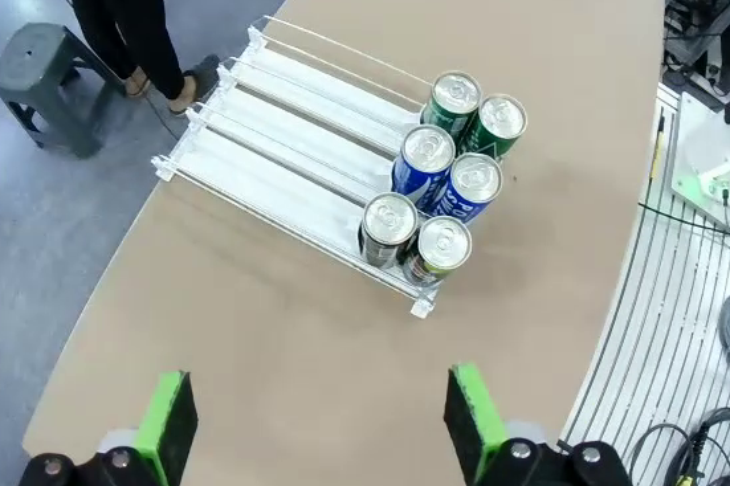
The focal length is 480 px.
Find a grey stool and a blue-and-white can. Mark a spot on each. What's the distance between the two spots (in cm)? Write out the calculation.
Grey stool: pixel (41, 58), depth: about 124.5 cm
Blue-and-white can: pixel (423, 162), depth: about 44.0 cm
Offset in the image plane: about 107.8 cm
Depth offset = 124.5 - 44.0 = 80.5 cm
Distance = sqrt(offset in the image plane^2 + depth offset^2) = sqrt(107.8^2 + 80.5^2) = 134.5 cm
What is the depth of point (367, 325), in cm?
53.9
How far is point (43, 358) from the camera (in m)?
1.393
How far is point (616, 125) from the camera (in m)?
0.604
